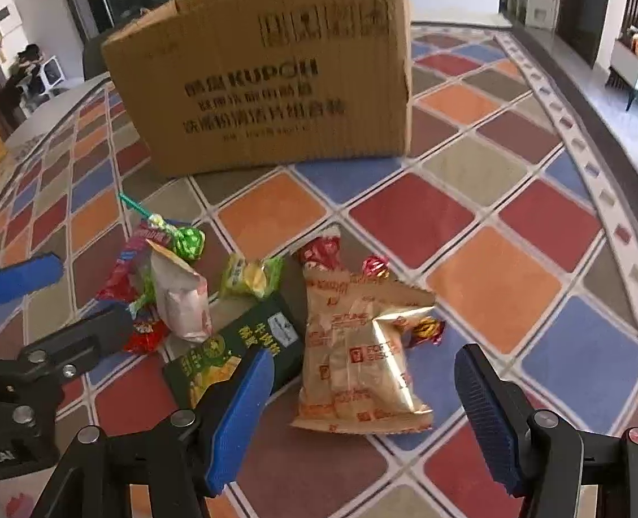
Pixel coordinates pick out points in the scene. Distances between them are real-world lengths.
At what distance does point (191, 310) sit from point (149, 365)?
0.198 feet

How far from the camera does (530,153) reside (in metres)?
0.251

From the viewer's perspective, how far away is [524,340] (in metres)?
0.165

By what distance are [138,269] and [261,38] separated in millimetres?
180

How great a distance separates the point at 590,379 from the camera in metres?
0.139

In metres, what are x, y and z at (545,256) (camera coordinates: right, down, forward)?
(0.146, -0.002, 0.192)

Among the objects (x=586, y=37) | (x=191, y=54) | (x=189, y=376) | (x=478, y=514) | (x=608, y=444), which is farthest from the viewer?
(x=586, y=37)

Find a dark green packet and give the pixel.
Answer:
[241,351]

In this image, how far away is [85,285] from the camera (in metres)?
0.257

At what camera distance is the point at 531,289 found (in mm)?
182

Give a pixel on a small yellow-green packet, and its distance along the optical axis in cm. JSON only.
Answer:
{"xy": [251, 275], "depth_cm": 21.0}

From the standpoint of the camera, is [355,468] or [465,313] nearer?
[355,468]

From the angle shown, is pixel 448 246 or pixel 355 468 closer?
pixel 355 468

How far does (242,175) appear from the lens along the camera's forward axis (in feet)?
0.966

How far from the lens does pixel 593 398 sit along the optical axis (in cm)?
13.2

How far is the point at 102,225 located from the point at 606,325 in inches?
16.66

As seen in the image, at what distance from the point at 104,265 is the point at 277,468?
0.226m

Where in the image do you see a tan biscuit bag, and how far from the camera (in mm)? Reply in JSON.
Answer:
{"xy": [359, 351], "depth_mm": 146}

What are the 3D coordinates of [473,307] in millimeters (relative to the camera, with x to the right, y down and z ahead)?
(87, 28, 184)

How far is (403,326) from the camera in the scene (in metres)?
0.156
